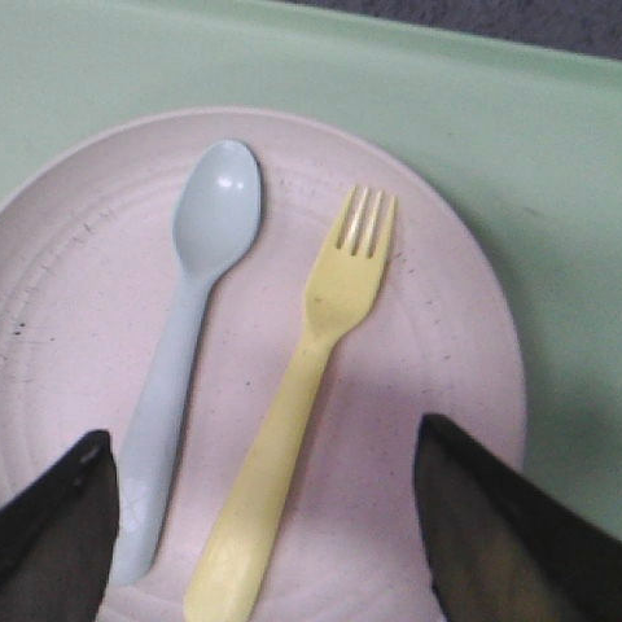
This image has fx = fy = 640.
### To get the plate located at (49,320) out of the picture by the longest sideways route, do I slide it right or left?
right

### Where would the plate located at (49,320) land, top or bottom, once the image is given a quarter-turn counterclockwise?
bottom

